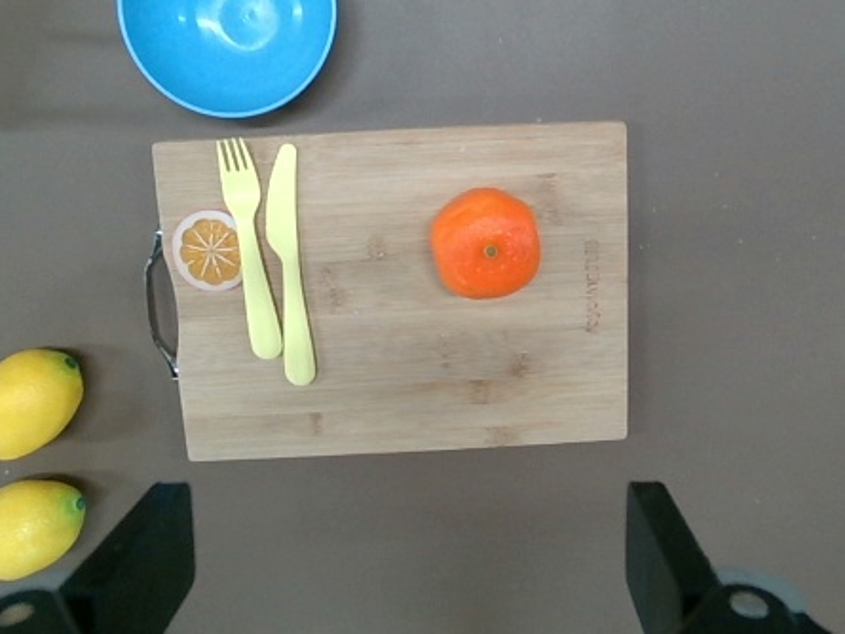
Operator: Which is more close to camera, the orange @ (483,236) or the cutting board?
Robot: the orange
Operator: What's the orange @ (483,236)'s width in centimeters?
Robot: about 7 centimeters
Operator: Report the point-to-point distance between the cutting board @ (424,369) and the orange @ (483,236). In centimeters, please.
Robot: about 13 centimeters
